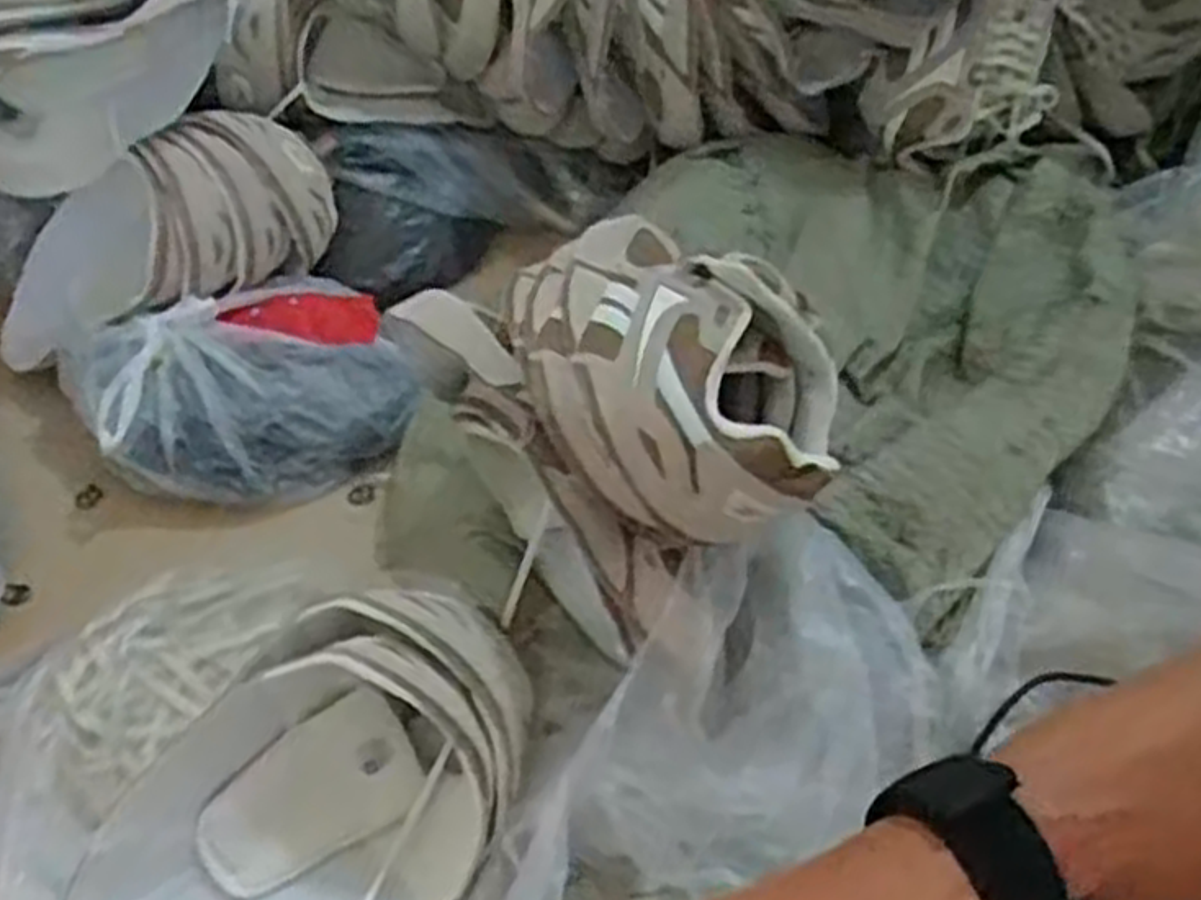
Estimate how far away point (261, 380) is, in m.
0.928
